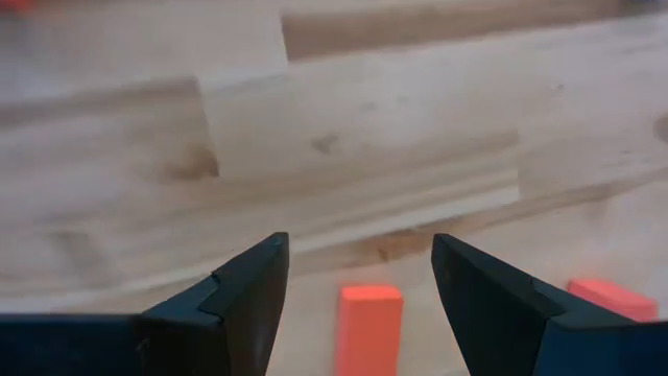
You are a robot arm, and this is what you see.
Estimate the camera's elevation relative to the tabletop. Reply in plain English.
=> The camera is at 6.3 in.
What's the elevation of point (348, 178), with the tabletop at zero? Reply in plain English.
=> It's 0.0 in up.
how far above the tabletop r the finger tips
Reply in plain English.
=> I'd estimate 2.4 in.
